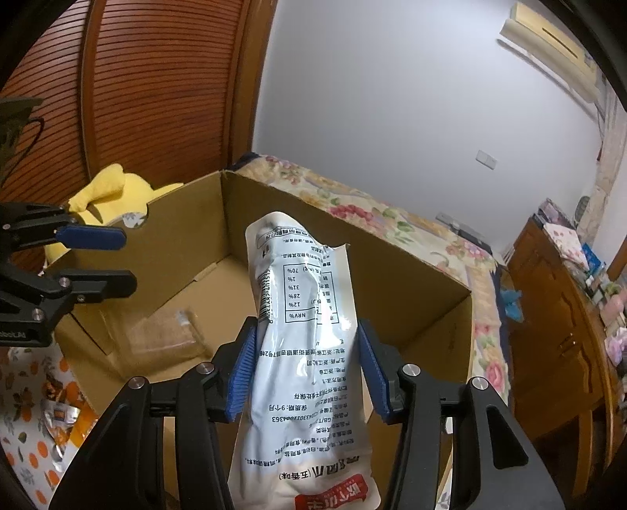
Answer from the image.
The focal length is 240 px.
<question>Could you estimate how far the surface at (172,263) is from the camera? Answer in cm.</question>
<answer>24.5 centimetres</answer>
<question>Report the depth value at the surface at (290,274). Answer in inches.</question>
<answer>4.3 inches</answer>
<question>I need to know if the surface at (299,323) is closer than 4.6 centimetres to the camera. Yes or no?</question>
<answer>No</answer>
